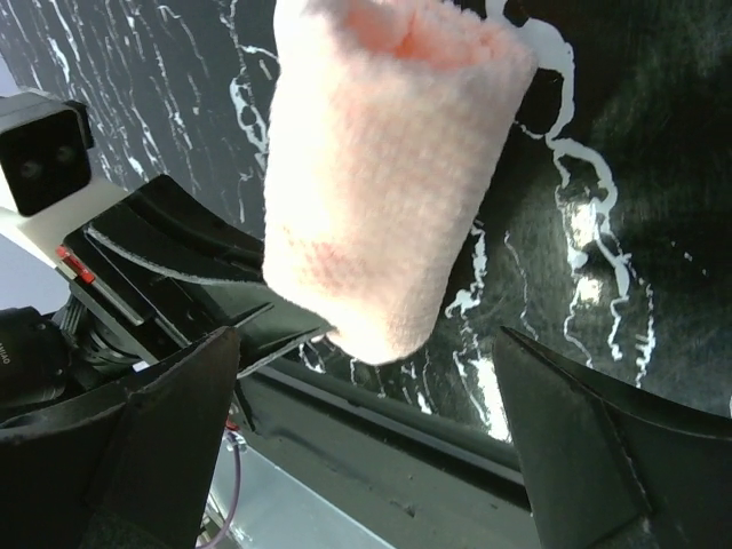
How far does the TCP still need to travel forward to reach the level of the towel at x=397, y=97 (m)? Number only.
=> 0.046
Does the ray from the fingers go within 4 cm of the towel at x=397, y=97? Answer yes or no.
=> no
